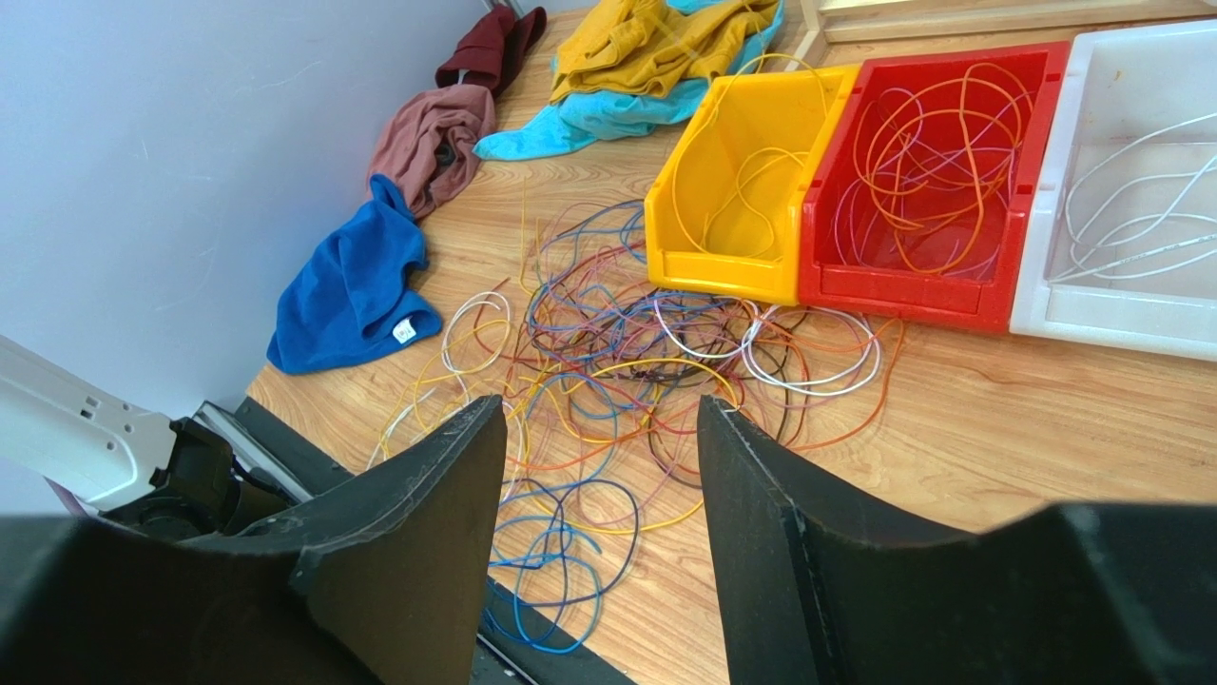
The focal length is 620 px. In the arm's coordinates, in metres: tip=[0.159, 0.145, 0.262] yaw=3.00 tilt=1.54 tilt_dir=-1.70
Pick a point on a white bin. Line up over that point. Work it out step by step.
White bin: pixel (1130, 301)
Where the gripper would land: (814, 630)
Error right in the image ≈ 0.189 m
Error up in the image ≈ 0.120 m
Image right, in the arm's axes = (cos(yaw), sin(yaw)) = (cos(3.00), sin(3.00)) = (-0.990, 0.141)
Image up, in the arm's axes = (-sin(yaw), cos(yaw)) = (-0.141, -0.990)
Move = error right × image right + error up × image up = 0.189 × (-0.990, 0.141) + 0.120 × (-0.141, -0.990) = (-0.204, -0.092) m
New position = tip + move = (0.159, 0.145) + (-0.204, -0.092) = (-0.045, 0.053) m
Distance to move = √((-0.204)² + (-0.092)²) = 0.224 m
Lined up before the move (within 0.02 m)? 0.224 ≥ 0.02, so no
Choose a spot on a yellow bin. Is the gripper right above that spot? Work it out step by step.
Yellow bin: pixel (724, 198)
Where the gripper would land: (814, 630)
Error right in the image ≈ -0.001 m
Error up in the image ≈ 0.338 m
Image right, in the arm's axes = (cos(yaw), sin(yaw)) = (cos(3.00), sin(3.00)) = (-0.990, 0.141)
Image up, in the arm's axes = (-sin(yaw), cos(yaw)) = (-0.141, -0.990)
Move = error right × image right + error up × image up = -0.001 × (-0.990, 0.141) + 0.338 × (-0.141, -0.990) = (-0.047, -0.335) m
New position = tip + move = (0.159, 0.145) + (-0.047, -0.335) = (0.112, -0.190) m
Distance to move = √((-0.047)² + (-0.335)²) = 0.338 m
Lined up (within 0.02 m)? 0.338 ≥ 0.02, so no
